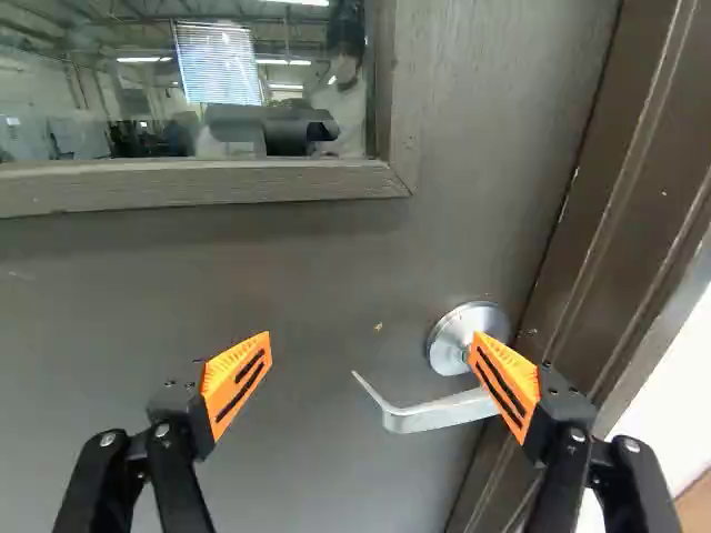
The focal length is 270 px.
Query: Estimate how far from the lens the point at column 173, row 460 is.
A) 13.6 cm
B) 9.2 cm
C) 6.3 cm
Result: B
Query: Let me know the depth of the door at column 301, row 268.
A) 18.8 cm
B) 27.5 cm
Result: A
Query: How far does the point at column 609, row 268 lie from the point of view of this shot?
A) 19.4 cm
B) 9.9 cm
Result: A
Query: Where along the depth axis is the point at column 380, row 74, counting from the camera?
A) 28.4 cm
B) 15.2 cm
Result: B
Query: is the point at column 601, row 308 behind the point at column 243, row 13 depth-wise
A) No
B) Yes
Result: B
